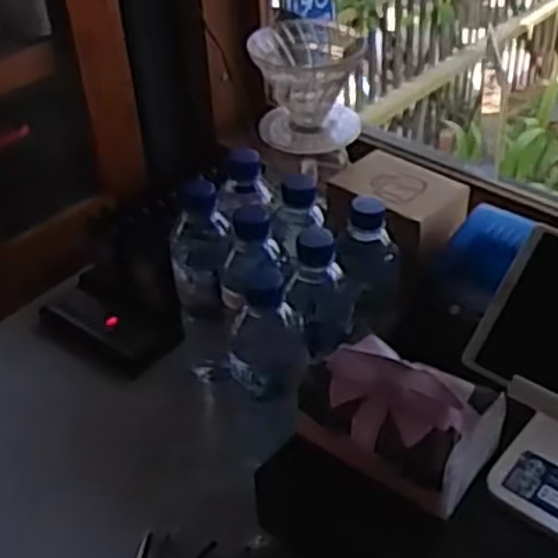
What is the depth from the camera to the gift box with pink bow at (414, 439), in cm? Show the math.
Opposite edges: (312, 363), (484, 465)
Physical size across the view ≈ 15.6 cm
Apparent size = √((484 - 312)² + (465 - 363)²) = 200 px
Focal length ≈ 830 px
Distance = focal length · physical size / apparent size = 830 · 15.6 / 200 = 64.7 cm
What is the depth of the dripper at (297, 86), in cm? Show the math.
Opposite edges: (304, 18), (304, 155)
Physical size across the view ≈ 13.7 cm
Apparent size = 155 - 18 = 137 px
Distance = focal length · physical size / apparent size = 830 · 13.7 / 137 = 83.0 cm
